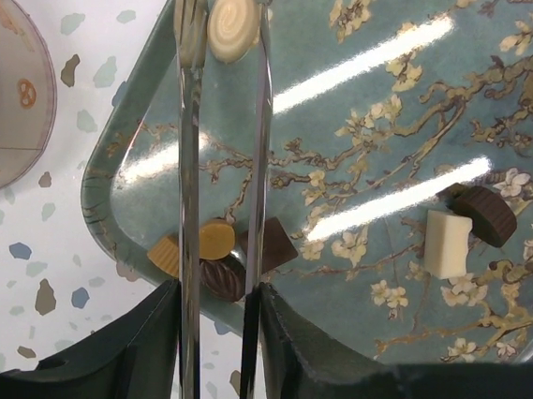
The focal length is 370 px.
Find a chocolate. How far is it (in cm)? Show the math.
Position in the image: (494, 219)
Edge pixels: (465, 191), (508, 237)
Span in pixels = √((508 − 465)² + (237 − 191)²) = 63 px
Physical span ≈ 3.2 cm
Depth = focal length × physical span / span in pixels = 370 × 3.2 / 63 = 18.8 cm
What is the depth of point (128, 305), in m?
0.247
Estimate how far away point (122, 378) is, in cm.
6.9
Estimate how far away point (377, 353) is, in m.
0.234
